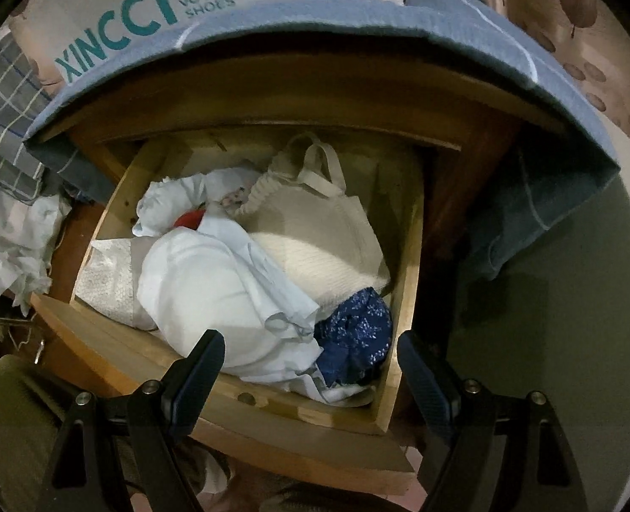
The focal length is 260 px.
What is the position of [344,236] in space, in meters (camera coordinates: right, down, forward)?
(0.025, -0.017, 0.219)

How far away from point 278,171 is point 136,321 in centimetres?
22.1

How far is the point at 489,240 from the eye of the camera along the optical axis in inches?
6.54

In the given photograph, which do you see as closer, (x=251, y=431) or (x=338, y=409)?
(x=251, y=431)

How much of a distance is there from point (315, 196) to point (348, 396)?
17.1cm

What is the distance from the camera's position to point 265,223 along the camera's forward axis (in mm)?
212

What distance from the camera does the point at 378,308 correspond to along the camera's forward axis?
0.613ft

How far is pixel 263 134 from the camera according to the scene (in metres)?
0.313

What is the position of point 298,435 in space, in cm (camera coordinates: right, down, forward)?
(-0.9, 10.0, 12.0)

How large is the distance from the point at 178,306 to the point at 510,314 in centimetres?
29.8

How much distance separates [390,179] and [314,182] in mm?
122

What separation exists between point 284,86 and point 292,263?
4.93 inches

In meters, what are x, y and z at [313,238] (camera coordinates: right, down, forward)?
(-0.001, -0.014, 0.208)

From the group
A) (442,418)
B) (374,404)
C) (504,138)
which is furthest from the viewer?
(374,404)

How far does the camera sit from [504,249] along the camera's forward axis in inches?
5.80

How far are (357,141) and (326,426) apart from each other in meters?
0.290

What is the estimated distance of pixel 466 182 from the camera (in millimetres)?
156

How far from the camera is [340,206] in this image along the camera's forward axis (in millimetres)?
227

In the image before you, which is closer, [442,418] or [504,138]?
[442,418]

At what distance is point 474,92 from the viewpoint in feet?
0.248

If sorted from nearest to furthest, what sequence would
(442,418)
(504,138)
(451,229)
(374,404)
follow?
(442,418) < (504,138) < (374,404) < (451,229)

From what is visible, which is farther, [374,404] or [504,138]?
[374,404]

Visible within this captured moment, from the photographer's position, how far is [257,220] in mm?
218
